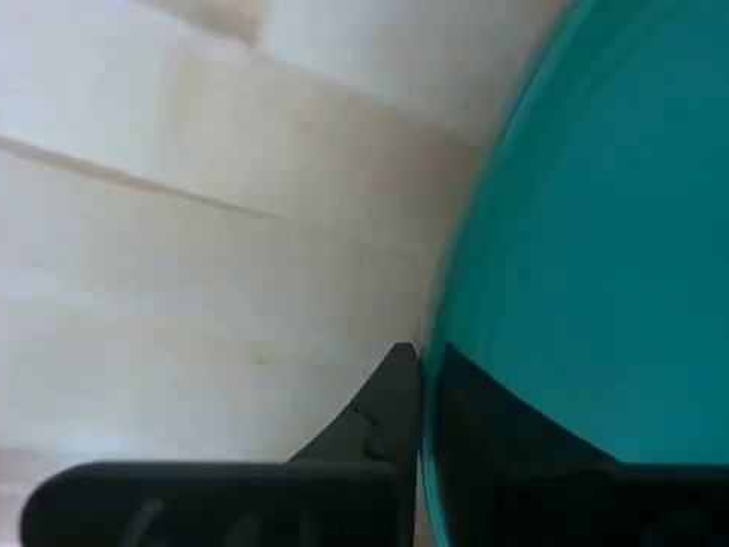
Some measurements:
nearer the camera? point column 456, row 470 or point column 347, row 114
point column 456, row 470
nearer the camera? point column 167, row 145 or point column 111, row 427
point column 167, row 145
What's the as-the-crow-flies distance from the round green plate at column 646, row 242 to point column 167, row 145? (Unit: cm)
14.1
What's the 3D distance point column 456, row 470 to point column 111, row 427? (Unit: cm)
13.4
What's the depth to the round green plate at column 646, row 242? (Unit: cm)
14.1
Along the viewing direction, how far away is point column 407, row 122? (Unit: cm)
15.8
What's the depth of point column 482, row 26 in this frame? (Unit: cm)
15.3
